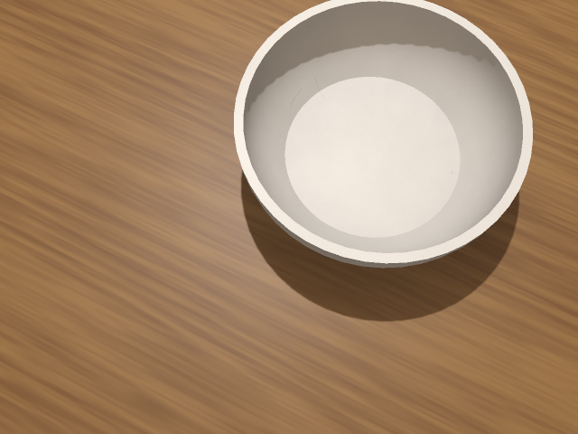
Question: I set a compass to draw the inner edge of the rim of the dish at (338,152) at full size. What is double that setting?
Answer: ~13.3 cm.

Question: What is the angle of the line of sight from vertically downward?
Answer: ~18°.

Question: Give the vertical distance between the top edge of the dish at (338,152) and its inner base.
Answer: ~4.1 cm.

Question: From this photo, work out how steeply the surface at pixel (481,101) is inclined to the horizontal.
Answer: ~61°.

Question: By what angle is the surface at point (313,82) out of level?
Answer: ~44°.

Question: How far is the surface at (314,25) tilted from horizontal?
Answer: ~84°.

